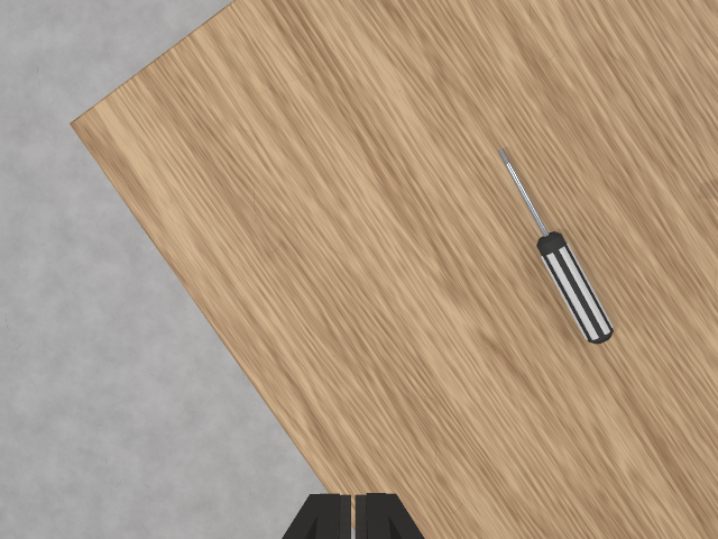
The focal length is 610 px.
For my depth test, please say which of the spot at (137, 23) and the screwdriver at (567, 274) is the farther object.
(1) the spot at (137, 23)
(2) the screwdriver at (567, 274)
(1) the spot at (137, 23)
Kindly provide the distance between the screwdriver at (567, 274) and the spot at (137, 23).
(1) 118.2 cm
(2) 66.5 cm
(1) 118.2 cm
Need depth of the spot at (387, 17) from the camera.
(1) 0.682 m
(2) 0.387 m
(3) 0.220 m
(2) 0.387 m
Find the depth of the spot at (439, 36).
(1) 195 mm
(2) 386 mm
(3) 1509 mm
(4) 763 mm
(2) 386 mm
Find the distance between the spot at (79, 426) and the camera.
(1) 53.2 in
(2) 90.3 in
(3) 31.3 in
(1) 53.2 in
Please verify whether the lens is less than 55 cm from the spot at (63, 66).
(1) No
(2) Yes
(1) No
